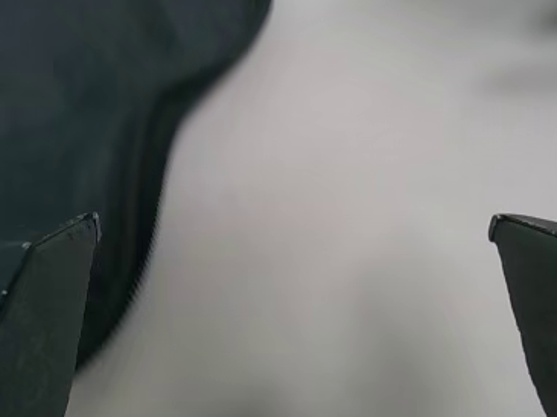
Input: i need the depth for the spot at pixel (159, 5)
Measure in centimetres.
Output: Its depth is about 24.5 centimetres.
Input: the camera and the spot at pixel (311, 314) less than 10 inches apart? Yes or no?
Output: Yes.
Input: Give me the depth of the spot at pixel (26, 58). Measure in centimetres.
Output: 22.3 centimetres or so.
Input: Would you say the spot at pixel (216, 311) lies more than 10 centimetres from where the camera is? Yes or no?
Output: Yes.
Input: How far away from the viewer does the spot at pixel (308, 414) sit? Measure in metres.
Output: Maybe 0.142 metres.
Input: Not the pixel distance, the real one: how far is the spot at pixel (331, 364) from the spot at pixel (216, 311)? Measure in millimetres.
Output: ~32 millimetres
